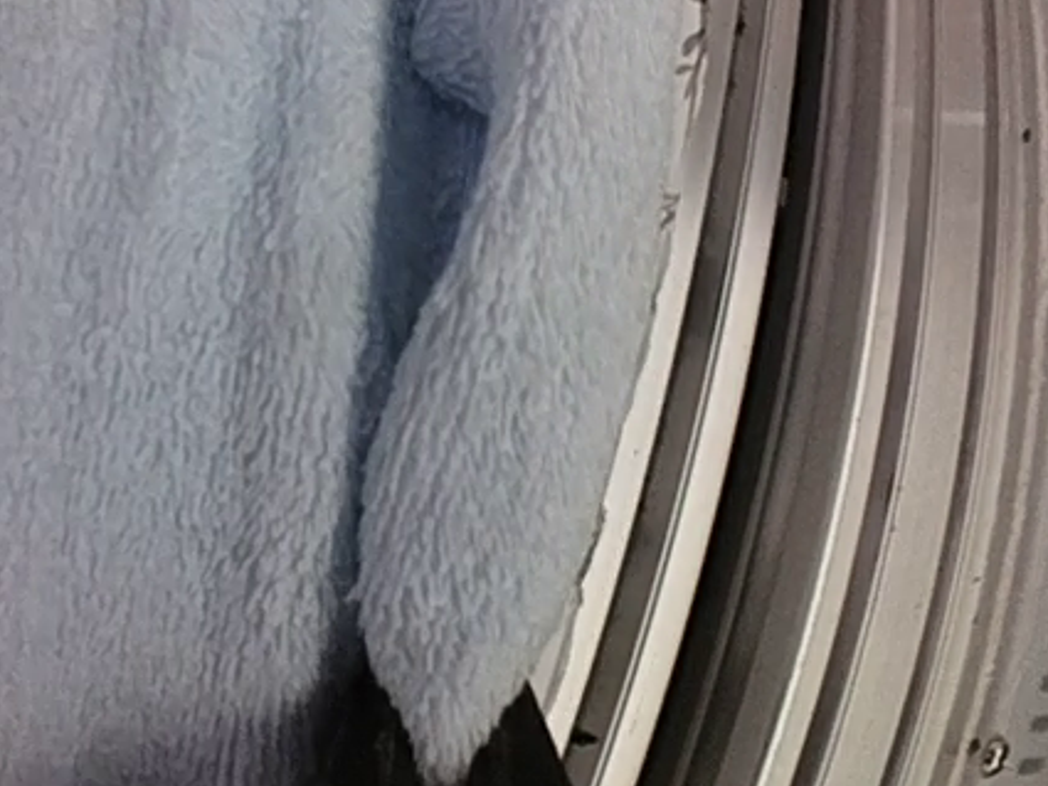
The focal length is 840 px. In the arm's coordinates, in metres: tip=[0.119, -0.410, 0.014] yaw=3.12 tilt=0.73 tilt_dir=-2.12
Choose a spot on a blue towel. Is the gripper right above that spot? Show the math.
Blue towel: pixel (159, 188)
Where the gripper would land: (436, 695)
Offset right in the image ~ -0.034 m
Offset up in the image ~ 0.059 m
Image right, in the arm's axes = (cos(yaw), sin(yaw)) = (cos(3.12), sin(3.12)) = (-1.000, 0.022)
Image up, in the arm's axes = (-sin(yaw), cos(yaw)) = (-0.022, -1.000)
Move = offset right * image right + offset up * image up = -0.034 * (-1.000, 0.022) + 0.059 * (-0.022, -1.000) = (0.033, -0.060) m
Target = tip + move = (0.119, -0.410) + (0.033, -0.060) = (0.152, -0.470) m
Length of the move = sqrt(0.033**2 + (-0.060)**2) = 0.068 m
Lined up (within 0.02 m)? 0.068 >= 0.02, so no
